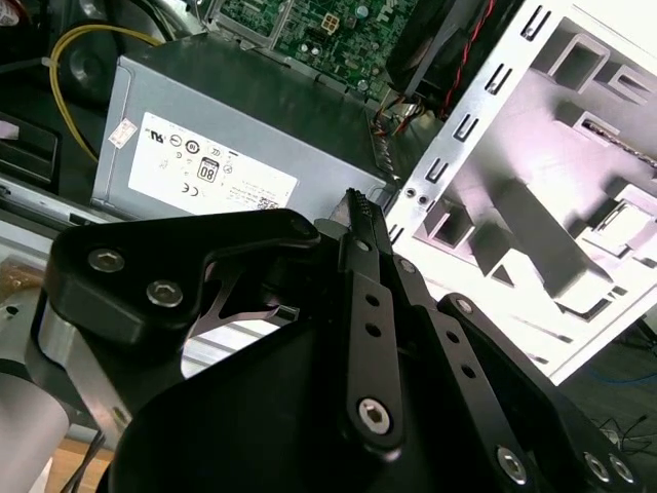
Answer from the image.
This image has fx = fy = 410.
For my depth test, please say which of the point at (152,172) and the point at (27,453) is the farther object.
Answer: the point at (27,453)
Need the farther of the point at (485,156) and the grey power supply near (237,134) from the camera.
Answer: the point at (485,156)
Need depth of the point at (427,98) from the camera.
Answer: roughly 7.2 inches
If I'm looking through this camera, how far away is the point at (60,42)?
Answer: roughly 9.8 inches
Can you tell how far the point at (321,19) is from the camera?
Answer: roughly 11.3 inches
